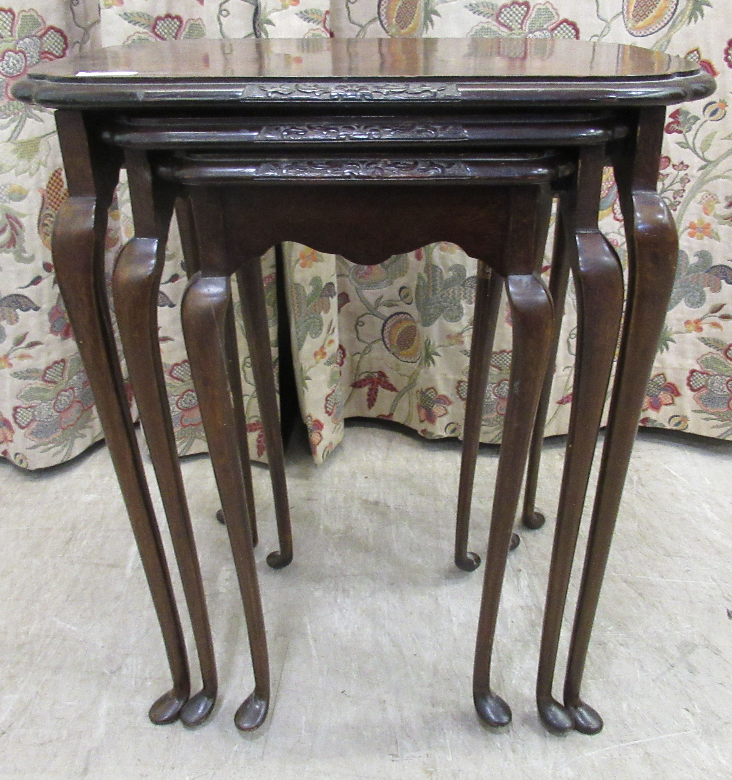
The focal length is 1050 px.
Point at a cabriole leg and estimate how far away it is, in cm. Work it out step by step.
Pixel: (630, 373)
Edges: (578, 728), (658, 106)
Span in the image = √((658 - 578)² + (728 - 106)²) = 627 px
True span ≈ 50.3 cm
Depth = focal length · true span / span in the image = 1050 · 50.3 / 627 = 84.2 cm
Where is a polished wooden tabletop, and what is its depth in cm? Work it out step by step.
Pixel: (364, 71)
Edges: (13, 90), (701, 71)
Span in the image = √((701 - 13)² + (90 - 71)²) = 688 px
True span ≈ 52.1 cm
Depth = focal length · true span / span in the image = 1050 · 52.1 / 688 = 79.5 cm
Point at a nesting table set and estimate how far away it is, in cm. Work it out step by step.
Pixel: (369, 207)
Edges: (13, 90), (655, 352)
Span in the image = √((655 - 13)² + (352 - 90)²) = 693 px
True span ≈ 54.6 cm
Depth = focal length · true span / span in the image = 1050 · 54.6 / 693 = 82.7 cm
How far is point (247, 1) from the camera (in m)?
1.213
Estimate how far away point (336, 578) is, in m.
1.218
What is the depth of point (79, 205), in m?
0.816
